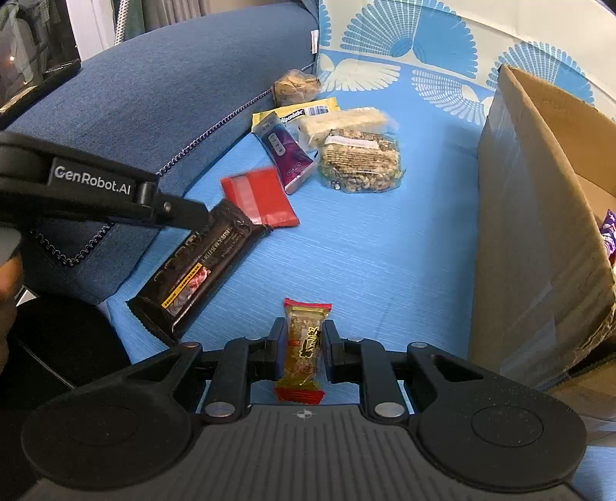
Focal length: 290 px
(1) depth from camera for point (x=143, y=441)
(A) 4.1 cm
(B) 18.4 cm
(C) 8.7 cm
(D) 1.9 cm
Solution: (A)
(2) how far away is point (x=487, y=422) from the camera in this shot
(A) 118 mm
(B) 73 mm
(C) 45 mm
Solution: (C)
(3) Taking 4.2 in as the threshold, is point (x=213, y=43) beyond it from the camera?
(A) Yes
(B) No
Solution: (A)
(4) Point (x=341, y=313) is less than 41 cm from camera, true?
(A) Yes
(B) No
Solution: (A)
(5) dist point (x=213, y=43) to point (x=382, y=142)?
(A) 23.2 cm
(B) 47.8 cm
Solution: (A)
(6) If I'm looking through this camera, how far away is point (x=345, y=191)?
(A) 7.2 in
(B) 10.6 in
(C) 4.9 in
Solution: (B)
